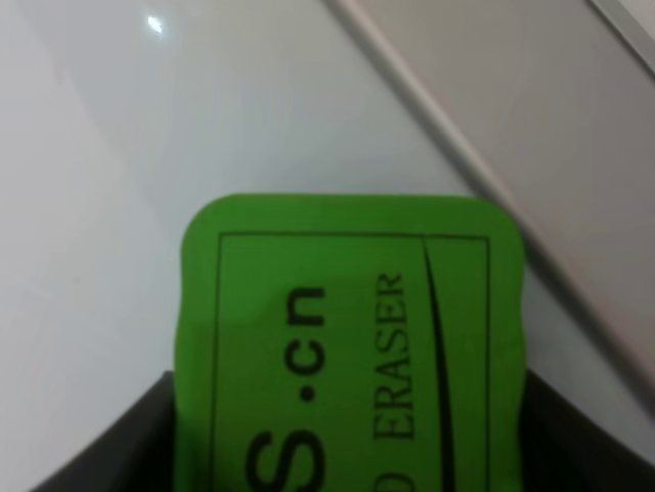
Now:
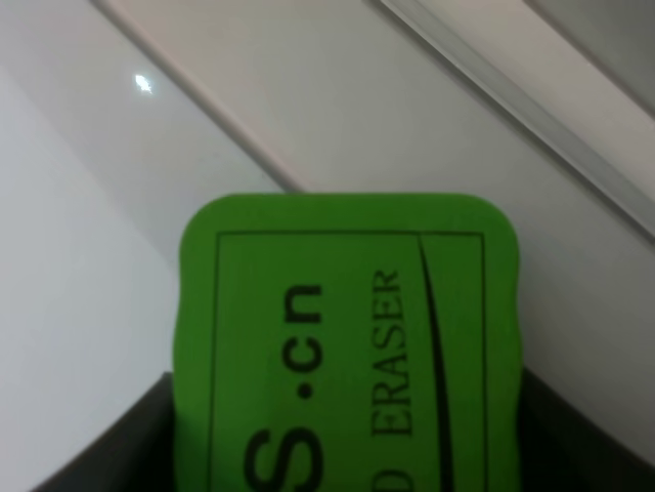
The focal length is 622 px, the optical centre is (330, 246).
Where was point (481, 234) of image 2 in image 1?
moved
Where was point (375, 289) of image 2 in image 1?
moved
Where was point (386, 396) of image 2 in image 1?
moved
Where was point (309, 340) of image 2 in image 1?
moved
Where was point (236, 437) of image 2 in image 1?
moved
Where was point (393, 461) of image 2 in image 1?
moved
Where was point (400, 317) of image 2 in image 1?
moved
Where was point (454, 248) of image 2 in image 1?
moved
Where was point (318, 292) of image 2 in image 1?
moved
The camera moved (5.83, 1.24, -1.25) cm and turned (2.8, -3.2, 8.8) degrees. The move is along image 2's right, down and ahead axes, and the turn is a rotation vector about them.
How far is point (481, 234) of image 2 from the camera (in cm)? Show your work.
Same point in image 1: it moved, so can't triangulate
Depth by eye ~ 9.8 cm
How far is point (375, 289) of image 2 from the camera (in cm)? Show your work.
Same point in image 1: it moved, so can't triangulate
Depth by eye ~ 9.7 cm
